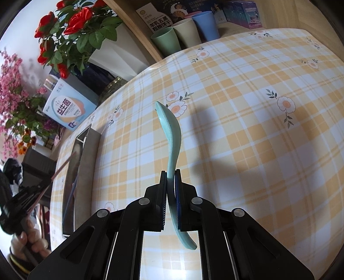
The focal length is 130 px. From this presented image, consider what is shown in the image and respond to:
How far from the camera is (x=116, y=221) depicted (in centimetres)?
6.3

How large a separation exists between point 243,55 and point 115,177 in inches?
13.82

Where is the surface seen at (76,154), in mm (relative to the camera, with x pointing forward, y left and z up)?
(306, 268, -38)

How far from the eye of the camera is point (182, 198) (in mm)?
79

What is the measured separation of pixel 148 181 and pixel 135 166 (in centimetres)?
3.9

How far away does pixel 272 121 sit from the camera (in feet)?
0.437

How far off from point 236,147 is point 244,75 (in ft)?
0.449

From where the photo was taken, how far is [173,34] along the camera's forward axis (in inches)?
11.37

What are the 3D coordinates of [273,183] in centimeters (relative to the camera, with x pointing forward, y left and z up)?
(10.4, -10.5, -4.4)

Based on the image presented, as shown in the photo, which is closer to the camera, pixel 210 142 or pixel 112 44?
pixel 210 142

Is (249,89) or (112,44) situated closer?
(249,89)

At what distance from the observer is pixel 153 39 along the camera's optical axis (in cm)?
29.3

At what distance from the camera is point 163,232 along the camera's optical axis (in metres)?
0.133

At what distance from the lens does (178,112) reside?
217 millimetres

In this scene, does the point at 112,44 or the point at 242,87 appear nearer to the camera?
the point at 242,87

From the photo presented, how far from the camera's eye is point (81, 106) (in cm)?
50.1

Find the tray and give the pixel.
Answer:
(82,142)

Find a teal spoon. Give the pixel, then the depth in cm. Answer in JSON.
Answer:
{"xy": [170, 127], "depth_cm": 12.2}

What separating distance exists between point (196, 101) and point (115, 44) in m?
0.272
